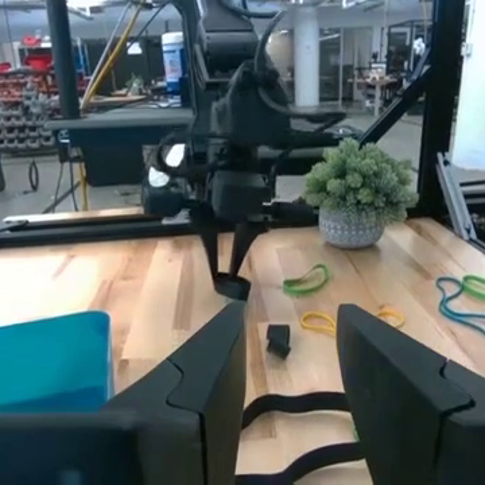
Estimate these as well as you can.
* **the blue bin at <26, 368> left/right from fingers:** Left: 19.5 centimetres.
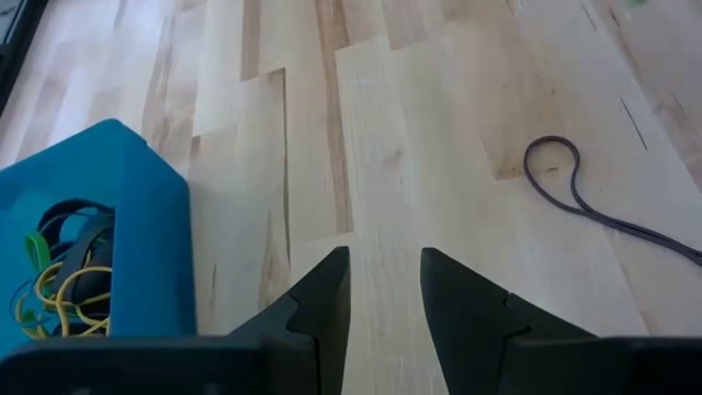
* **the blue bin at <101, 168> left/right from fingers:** Left: 19.0 centimetres.
